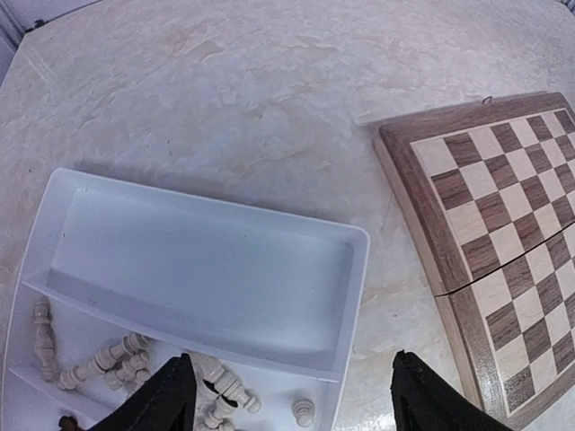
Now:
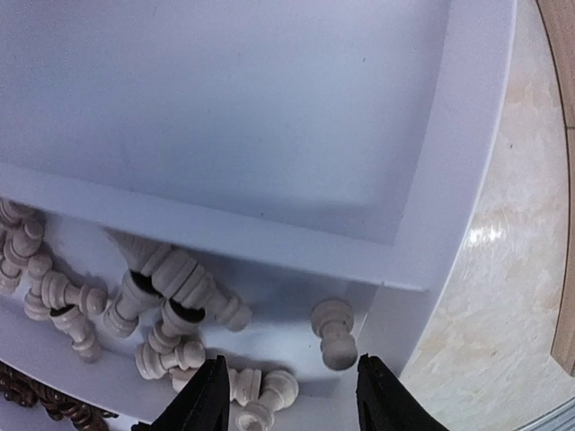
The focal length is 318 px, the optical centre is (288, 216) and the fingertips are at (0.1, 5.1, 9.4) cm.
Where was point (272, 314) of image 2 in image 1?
[272, 407]
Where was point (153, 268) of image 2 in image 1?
[215, 379]
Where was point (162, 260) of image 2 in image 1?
[220, 376]
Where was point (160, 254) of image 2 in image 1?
[220, 373]
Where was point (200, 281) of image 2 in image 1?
[238, 386]
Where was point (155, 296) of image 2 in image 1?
[214, 393]
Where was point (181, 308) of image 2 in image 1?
[226, 400]
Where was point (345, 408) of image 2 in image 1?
out of view
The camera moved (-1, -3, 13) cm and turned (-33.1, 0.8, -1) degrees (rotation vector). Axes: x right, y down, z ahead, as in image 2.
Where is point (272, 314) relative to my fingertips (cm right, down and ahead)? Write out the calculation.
Same point in image 1: (272, 407)
Lens distortion: too large to triangulate
Depth ≈ 11.7 cm
Right of the camera ≈ -0.6 cm
Down from the camera ≈ 3.8 cm
From the fingertips = (right, down, depth) - fingertips = (-0.6, 3.8, 11.7) - (0.1, 5.1, 9.4) = (-0.7, -1.3, 2.3) cm
Between the fingers? no
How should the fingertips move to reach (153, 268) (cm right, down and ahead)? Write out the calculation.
Same point in image 1: (215, 379)
Lens distortion: too large to triangulate
Depth ≈ 9.7 cm
Right of the camera ≈ -4.5 cm
Down from the camera ≈ 1.7 cm
From the fingertips = (right, down, depth) - fingertips = (-4.5, 1.7, 9.7) - (0.1, 5.1, 9.4) = (-4.6, -3.4, 0.3) cm
Between the fingers? no
